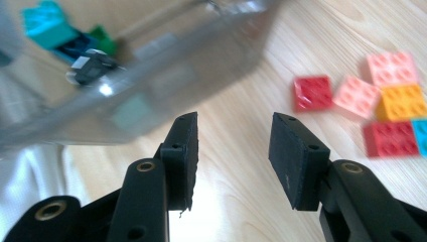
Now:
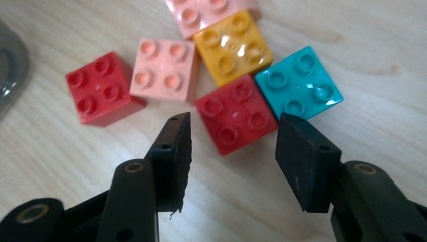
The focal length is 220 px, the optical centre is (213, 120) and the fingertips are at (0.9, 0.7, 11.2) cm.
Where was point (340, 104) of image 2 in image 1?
out of view
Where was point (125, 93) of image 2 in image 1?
[328, 101]
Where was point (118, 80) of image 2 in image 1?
[327, 93]
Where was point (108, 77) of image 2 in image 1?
[321, 89]
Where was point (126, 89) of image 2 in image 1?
[329, 100]
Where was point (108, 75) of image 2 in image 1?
[322, 88]
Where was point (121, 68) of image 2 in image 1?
[330, 86]
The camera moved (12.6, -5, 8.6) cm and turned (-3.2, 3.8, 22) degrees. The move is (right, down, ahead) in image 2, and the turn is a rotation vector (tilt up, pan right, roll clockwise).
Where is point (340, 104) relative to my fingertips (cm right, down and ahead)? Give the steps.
In image 1: out of view, so can't triangulate
Estimated depth ≈ 12.1 cm
Right of the camera = (x - centre x) × depth / focal length = (340 - 213) × 12.1 / 220 = 7.0 cm
Down from the camera = (y - centre y) × depth / focal length = (104 - 120) × 12.1 / 220 = -0.9 cm
From the fingertips = (right, down, depth) - fingertips = (7.0, -0.9, 12.1) - (0.9, 0.7, 11.2) = (6.1, -1.6, 0.9) cm
Between the fingers? no
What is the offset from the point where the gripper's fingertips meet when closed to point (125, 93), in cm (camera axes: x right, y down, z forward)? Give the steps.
In image 1: (328, 101)
Lens distortion: small
Corrected for the turn = (328, 101) rotated by (3.2, -3.8, -22) degrees = (294, 51)
Shift in x = 294 - 125 = 169 px
Pixels from centre = 294 - 213 = 81 px
Depth = (focal length × move right - pixels from centre × move ahead) / shift = (220 × 12.6 - 81 × 8.6) / 169 = (2772 - 696.6) / 169 = 2075.4 / 169 = 12.3 cm
Right of the camera = (x - centre x) × depth / focal length = (125 - 213) × 12.3 / 220 = -4.9 cm
Down from the camera = (y - centre y) × depth / focal length = (93 - 120) × 12.3 / 220 = -1.5 cm
From the fingertips = (right, down, depth) - fingertips = (-4.9, -1.5, 12.3) - (0.9, 0.7, 11.2) = (-5.8, -2.2, 1.1) cm
Between the fingers? no
